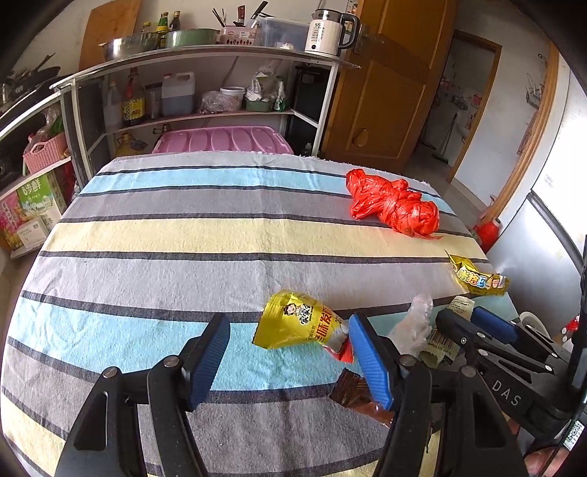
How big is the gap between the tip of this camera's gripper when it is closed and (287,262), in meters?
0.06

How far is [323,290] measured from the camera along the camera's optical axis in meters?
0.16

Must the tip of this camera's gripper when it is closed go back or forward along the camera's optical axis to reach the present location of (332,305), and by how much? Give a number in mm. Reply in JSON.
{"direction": "forward", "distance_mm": 26}

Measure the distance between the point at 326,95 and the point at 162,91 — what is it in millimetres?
717

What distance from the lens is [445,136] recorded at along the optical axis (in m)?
2.51

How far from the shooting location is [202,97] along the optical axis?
2.636 ft

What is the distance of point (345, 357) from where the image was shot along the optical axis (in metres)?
0.12

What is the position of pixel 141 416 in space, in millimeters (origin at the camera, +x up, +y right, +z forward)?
(-90, -85, 81)

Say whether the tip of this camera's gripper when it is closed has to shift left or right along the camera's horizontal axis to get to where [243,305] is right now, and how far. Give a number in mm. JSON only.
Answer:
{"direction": "left", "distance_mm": 31}

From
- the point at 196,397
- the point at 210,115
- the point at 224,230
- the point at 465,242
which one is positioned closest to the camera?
the point at 196,397

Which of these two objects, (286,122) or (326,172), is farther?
(286,122)

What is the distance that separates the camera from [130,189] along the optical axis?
0.21 m

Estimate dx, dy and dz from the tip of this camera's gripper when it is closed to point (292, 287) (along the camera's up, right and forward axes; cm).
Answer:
(1.3, 0.1, 3.2)

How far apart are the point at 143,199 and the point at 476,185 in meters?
2.72

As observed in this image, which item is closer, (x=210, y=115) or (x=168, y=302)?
(x=168, y=302)

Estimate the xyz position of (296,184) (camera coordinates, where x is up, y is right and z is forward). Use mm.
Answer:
(87, 7, 259)

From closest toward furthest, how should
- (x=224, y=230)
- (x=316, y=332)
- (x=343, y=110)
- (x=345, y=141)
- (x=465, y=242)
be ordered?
(x=316, y=332), (x=224, y=230), (x=465, y=242), (x=343, y=110), (x=345, y=141)

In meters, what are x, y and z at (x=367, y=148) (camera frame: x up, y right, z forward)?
(0.652, 0.461, 1.183)

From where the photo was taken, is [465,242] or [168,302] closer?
[168,302]

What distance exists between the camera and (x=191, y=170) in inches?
9.76

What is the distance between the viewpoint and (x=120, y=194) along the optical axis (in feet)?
0.66

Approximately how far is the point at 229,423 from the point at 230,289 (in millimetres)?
89

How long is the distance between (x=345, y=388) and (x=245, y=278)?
3.94 inches

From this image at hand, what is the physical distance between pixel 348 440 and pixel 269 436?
4.5 centimetres

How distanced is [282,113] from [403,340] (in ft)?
3.87

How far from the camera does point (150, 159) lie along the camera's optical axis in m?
0.26

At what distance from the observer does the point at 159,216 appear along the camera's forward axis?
0.612 feet
